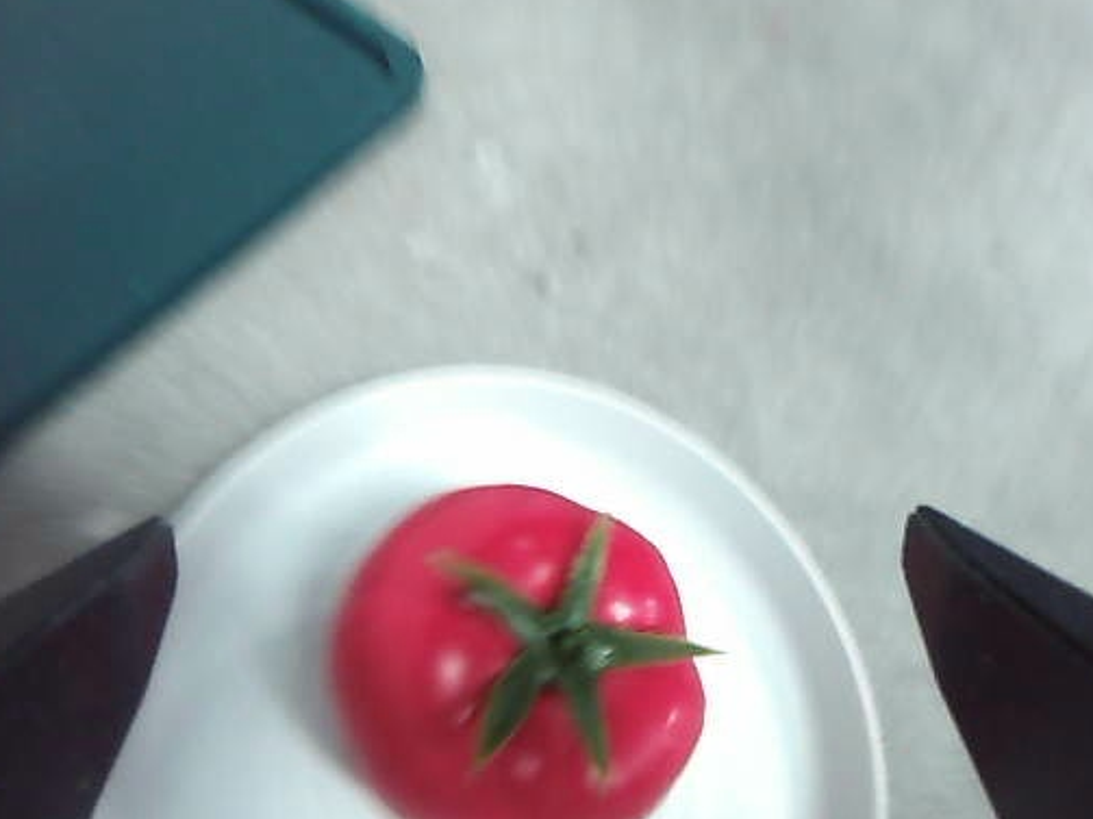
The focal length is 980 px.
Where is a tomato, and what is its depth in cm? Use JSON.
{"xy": [507, 694], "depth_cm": 19.2}
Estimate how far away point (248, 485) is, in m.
0.26
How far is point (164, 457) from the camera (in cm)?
27.1
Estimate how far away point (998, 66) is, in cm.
45.4
